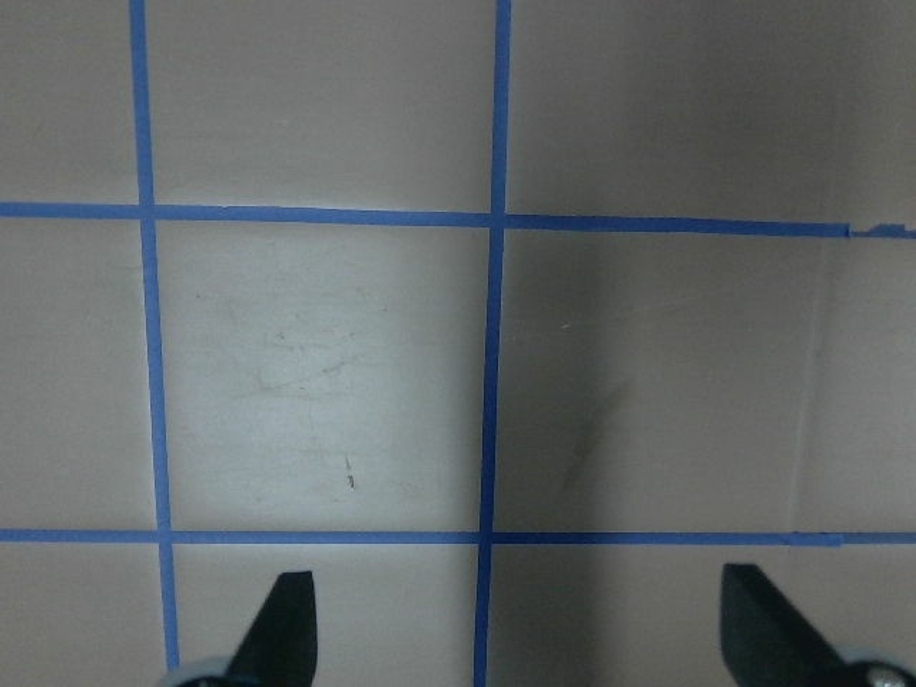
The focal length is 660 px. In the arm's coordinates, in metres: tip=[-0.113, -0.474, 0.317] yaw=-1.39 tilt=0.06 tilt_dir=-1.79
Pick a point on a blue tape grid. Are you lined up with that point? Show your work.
Blue tape grid: at (148, 213)
Spot straight below the gripper: (459, 364)
Gap right in the image ≈ -0.213 m
Gap up in the image ≈ 0.112 m
Image right, in the arm's axes = (cos(yaw), sin(yaw)) = (cos(-1.39), sin(-1.39)) = (0.180, -0.984)
Image up, in the arm's axes = (-sin(yaw), cos(yaw)) = (0.984, 0.180)
Move = gap right × image right + gap up × image up = -0.213 × (0.180, -0.984) + 0.112 × (0.984, 0.180) = (0.072, 0.230) m
Goal = tip + move = (-0.113, -0.474) + (0.072, 0.230) = (-0.041, -0.244) m
Length of the move = √(0.072² + 0.230²) = 0.241 m
Lined up (within 0.02 m)? 0.241 ≥ 0.02, so no
